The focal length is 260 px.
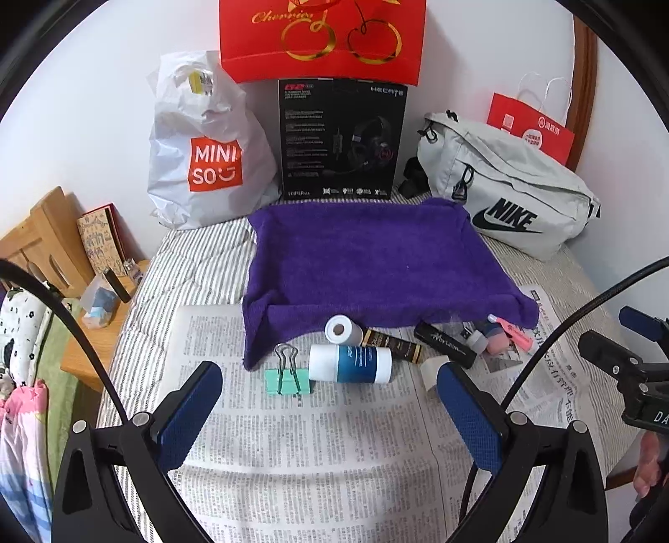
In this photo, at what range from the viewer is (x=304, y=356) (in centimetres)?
26.1

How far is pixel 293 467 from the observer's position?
0.597 feet

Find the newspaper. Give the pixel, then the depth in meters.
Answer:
(300, 439), 0.201 meters

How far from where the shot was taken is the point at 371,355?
8.87 inches

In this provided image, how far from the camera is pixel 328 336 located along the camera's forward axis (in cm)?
24.8

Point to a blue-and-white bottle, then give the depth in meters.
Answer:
(351,364), 0.221 meters

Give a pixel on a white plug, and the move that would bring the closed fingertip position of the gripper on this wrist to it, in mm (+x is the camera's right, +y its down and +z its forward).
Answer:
(432, 368), offset (100, 41, 97)

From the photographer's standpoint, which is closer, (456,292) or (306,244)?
(456,292)

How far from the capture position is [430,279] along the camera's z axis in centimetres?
33.2

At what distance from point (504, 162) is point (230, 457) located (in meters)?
0.579

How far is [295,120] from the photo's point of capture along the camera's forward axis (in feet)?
1.143

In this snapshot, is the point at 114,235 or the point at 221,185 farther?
the point at 114,235

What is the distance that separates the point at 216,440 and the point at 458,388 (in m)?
0.214

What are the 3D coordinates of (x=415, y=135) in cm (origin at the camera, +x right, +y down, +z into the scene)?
(18.6, -33.7, 46.5)

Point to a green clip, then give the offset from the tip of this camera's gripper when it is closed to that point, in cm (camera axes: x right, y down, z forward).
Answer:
(288, 378), offset (-3.9, 4.8, 9.8)

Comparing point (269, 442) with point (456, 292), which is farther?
point (456, 292)

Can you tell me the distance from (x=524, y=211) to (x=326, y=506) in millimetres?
498

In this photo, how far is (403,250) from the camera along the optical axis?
37.0 cm

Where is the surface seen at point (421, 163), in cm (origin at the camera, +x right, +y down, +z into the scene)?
(18.5, -25.7, 44.9)

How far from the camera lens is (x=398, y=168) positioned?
520mm

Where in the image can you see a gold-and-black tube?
(393, 345)

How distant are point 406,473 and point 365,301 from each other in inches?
7.77

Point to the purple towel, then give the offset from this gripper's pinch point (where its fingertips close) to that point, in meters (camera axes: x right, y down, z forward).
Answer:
(368, 259), offset (0.053, -0.078, 0.224)
